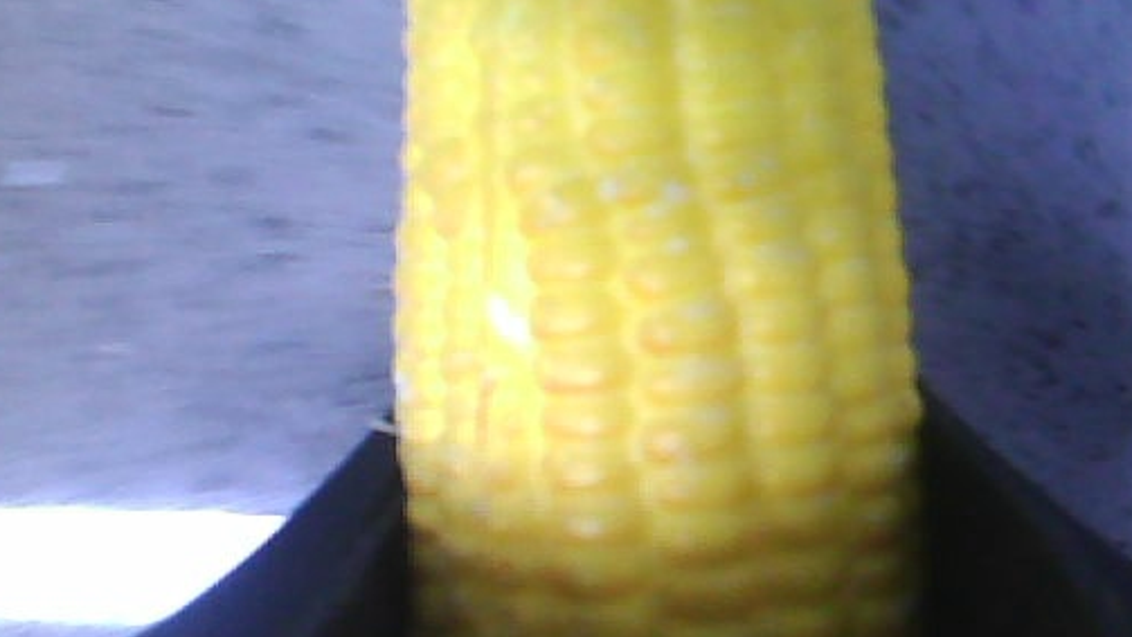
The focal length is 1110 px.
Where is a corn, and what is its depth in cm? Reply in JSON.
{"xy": [660, 410], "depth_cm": 7.8}
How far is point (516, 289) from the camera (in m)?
0.08
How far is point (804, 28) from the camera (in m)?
0.09
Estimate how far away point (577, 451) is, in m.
0.08
